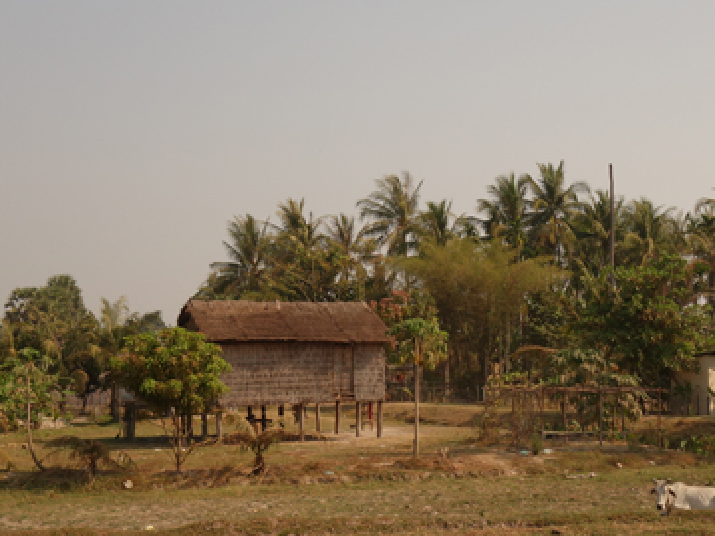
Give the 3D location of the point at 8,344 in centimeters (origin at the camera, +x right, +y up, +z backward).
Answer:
(-1462, -326, -4223)

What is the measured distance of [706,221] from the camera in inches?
1730

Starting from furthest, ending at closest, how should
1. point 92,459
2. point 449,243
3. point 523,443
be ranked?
point 449,243
point 523,443
point 92,459

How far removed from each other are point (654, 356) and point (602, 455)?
973cm

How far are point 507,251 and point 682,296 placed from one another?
1049cm

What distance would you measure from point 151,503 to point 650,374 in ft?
63.7

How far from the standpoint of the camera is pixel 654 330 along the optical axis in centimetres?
3165

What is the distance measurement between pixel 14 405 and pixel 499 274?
23.7 m

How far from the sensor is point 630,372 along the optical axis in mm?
32319

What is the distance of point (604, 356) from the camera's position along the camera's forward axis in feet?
105

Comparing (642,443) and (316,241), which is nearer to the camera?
(642,443)

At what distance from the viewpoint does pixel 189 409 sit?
22408 millimetres

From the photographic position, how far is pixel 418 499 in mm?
18125

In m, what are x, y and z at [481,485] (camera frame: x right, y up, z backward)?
(2.60, -4.54, -19.95)

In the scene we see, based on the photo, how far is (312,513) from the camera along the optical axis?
16.7m

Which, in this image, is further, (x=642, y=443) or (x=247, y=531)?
(x=642, y=443)

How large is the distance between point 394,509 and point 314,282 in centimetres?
3204

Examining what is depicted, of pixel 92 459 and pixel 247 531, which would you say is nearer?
pixel 247 531

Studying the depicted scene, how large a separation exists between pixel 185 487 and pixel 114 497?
153cm

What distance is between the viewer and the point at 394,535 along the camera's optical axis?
572 inches

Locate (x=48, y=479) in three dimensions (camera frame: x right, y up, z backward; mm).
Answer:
(-6372, -4408, -20633)

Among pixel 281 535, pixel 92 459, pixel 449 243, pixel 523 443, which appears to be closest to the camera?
pixel 281 535

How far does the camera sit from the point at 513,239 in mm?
51971
